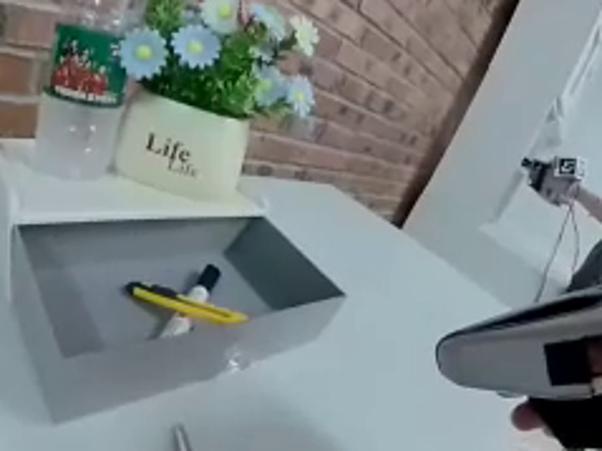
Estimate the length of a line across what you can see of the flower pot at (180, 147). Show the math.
Actual span: about 7.3 cm
Opposite edges: (168, 191), (193, 109)
Span in the image = sqrt((193 - 168)^2 + (191 - 109)^2) = 86 px
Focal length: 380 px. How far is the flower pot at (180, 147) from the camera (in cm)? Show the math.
Distance from the camera = focal length * actual span / span in the image = 380 * 7.3 / 86 = 32.3 cm
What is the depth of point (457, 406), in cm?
34.4
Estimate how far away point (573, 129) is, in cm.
167.4
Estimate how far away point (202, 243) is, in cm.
37.3
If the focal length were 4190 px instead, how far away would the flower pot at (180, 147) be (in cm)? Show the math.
Distance from the camera = focal length * actual span / span in the image = 4190 * 7.3 / 86 = 355.7 cm
